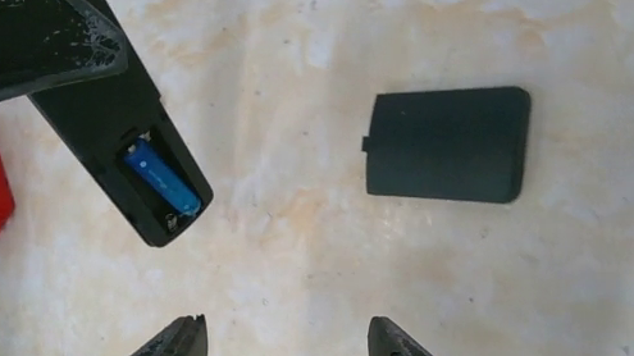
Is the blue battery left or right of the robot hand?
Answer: With the gripper as reference, the blue battery sits to the left.
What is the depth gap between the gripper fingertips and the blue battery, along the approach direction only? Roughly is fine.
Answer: Measured along the approach axis, the fingertips are short of the blue battery by 78 mm.
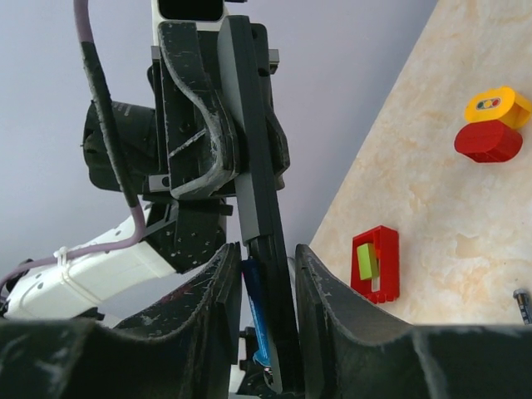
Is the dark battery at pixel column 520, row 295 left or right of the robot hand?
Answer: With the gripper as reference, the dark battery at pixel column 520, row 295 sits to the right.
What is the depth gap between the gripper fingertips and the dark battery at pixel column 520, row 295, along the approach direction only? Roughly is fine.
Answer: Measured along the approach axis, the fingertips are short of the dark battery at pixel column 520, row 295 by 65 mm.
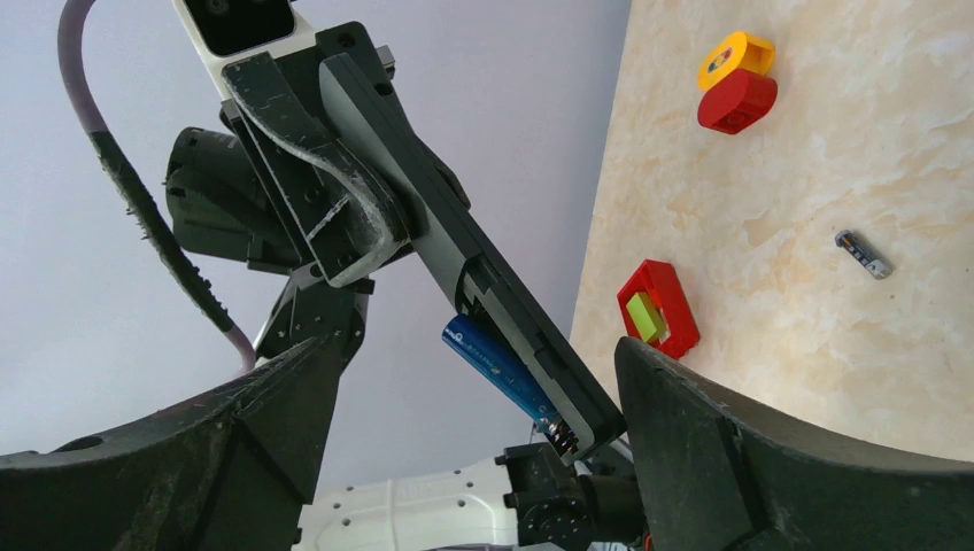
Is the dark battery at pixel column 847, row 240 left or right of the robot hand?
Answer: With the gripper as reference, the dark battery at pixel column 847, row 240 sits to the right.
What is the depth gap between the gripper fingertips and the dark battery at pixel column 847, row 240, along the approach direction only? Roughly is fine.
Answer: Measured along the approach axis, the fingertips are short of the dark battery at pixel column 847, row 240 by 153 mm.
